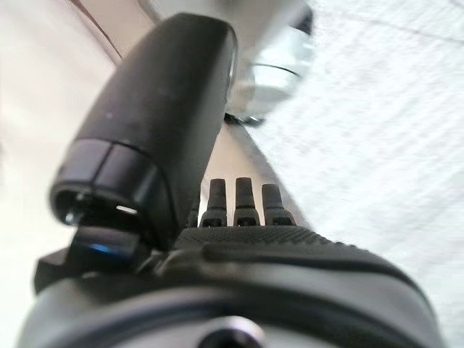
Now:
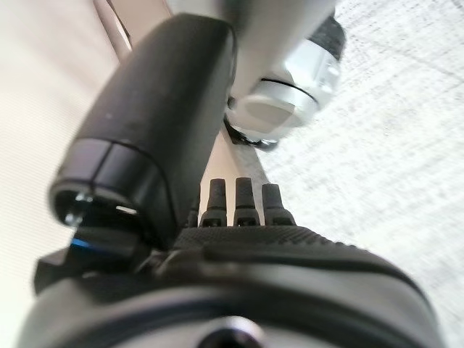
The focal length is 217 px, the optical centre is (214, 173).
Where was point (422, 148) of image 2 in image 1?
[399, 102]
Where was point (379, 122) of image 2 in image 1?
[357, 83]
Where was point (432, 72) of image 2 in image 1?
[400, 29]
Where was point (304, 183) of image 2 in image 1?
[297, 151]
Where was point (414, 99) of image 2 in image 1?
[386, 57]
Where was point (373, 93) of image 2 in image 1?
[349, 57]
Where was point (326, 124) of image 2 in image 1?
[309, 92]
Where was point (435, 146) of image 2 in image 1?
[411, 98]
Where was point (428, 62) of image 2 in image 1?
[395, 20]
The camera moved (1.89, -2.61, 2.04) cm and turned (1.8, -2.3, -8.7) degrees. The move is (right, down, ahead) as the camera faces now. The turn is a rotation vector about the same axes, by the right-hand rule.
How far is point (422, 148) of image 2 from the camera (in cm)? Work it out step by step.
In image 1: (399, 102)
Lens distortion: small
Without the rotation = (399, 102) rotated by (-1.8, 2.3, 8.7) degrees = (422, 137)
Disparity in y = 137 - 148 = -11 px
Pixels from centre = 137 - 173 = -36 px
Depth = (focal length · move down - pixels from centre · move ahead) / disparity = (217 · (-2.61) - (-36) · 2.04) / (-11) = (-566.37 - (-73.44)) / (-11) = -492.93 / (-11) = 44.8 cm
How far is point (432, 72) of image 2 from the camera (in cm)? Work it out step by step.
In image 1: (400, 29)
Lens distortion: small
Without the rotation = (400, 29) rotated by (-1.8, 2.3, 8.7) degrees = (432, 64)
Disparity in y = 64 - 72 = -8 px, too small to triangulate
Depth by eye ≈ 43.4 cm
